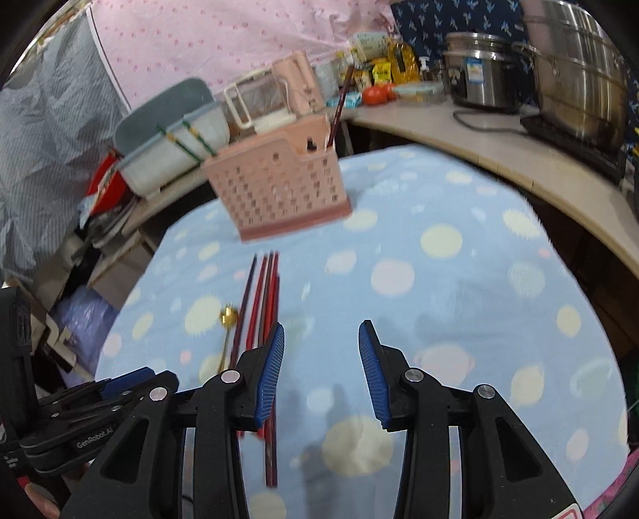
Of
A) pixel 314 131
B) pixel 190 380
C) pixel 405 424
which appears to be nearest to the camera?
pixel 405 424

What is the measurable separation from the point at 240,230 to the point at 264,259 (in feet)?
0.27

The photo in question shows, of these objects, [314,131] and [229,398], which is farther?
[314,131]

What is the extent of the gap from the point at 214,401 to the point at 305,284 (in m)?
0.23

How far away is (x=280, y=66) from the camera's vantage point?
64.0 cm

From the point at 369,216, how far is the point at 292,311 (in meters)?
0.17

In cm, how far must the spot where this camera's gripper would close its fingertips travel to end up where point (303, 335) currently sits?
11.5

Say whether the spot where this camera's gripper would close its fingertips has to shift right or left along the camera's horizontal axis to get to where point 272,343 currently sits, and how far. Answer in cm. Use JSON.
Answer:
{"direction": "left", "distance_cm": 2.2}

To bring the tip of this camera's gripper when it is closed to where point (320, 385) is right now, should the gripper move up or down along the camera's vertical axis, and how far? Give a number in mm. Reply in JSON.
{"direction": "down", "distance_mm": 64}

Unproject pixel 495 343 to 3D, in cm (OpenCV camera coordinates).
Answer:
(15.3, 6.5, 17.1)

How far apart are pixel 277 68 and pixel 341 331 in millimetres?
887

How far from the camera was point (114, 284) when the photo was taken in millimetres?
691

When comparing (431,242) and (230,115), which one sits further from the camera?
(230,115)

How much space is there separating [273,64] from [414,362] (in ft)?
3.17

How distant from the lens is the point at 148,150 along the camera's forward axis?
551 mm

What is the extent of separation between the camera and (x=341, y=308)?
0.25m

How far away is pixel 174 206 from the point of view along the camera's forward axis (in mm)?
681

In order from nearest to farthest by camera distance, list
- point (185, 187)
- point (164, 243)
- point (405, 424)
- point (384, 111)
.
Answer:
point (405, 424) → point (164, 243) → point (185, 187) → point (384, 111)

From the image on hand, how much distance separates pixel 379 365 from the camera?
0.278ft

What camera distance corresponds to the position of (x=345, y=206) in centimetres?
35.6

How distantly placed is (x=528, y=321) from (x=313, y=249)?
0.889ft

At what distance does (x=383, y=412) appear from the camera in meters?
0.07

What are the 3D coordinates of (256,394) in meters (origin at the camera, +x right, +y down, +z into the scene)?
(-0.021, 0.041, 0.072)

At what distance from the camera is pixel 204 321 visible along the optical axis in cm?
29.2

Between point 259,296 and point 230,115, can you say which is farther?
point 230,115

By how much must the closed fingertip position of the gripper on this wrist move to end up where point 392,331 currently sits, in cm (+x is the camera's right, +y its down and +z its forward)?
(6.4, 2.0, 8.5)

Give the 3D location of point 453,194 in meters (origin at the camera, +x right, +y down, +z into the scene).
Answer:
(0.201, -0.114, 0.328)
